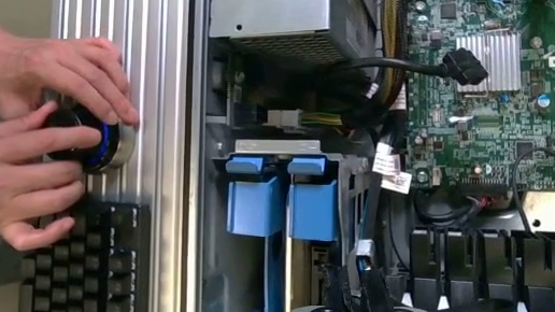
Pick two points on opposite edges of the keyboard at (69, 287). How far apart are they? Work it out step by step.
Physical size ≈ 12.0 cm
Edge pixels: (23, 285), (148, 291)
Size in the image = sqrt((148 - 23)^2 + (291 - 285)^2) = 125 px
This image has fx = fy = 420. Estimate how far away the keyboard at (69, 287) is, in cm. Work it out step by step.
Distance = focal length * physical size / size in the image = 420 * 12.0 / 125 = 40.3 cm
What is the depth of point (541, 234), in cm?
25.0
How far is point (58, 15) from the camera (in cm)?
45.2
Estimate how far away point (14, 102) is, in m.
0.394
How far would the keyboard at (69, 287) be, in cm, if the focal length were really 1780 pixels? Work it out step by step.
Distance = focal length * physical size / size in the image = 1780 * 12.0 / 125 = 170.9 cm
